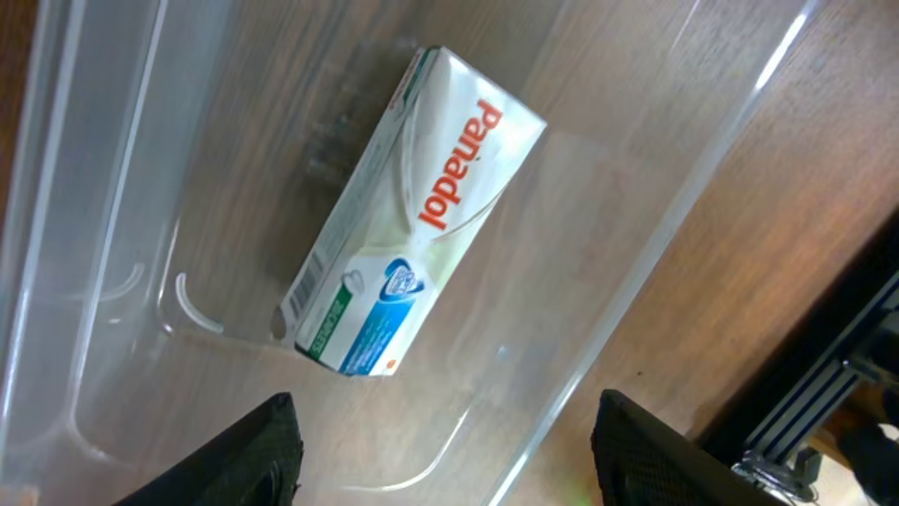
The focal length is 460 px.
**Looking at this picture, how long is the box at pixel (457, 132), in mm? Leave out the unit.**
119

